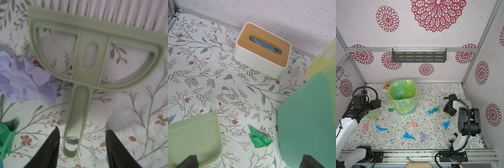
Operator: How far does the TCP still need to travel forward to reach the level of the pale green dustpan seen at (189, 136) in cm? Use a full sentence.
Robot: Only counting the approach direction, the pale green dustpan seen at (189, 136) is forward of the fingertip plane by 14.3 cm.
Operator: Quick one: is the pale green dustpan seen at (189, 136) leftward of the tool tip? Write 1 for yes and 0 for no.
Robot: 1
Operator: Tell me the distance from the viewpoint to the bin seen at (307, 128). [cm] Use a full sentence.
Robot: The depth of the bin seen at (307, 128) is 20.9 cm.
Operator: Which way is the bin seen at (307, 128) from the fingertips, left or right, and how far in cm? Use a full sentence.
Robot: The arm's lateral step to align the jaws with the bin seen at (307, 128) is 10.9 cm right.
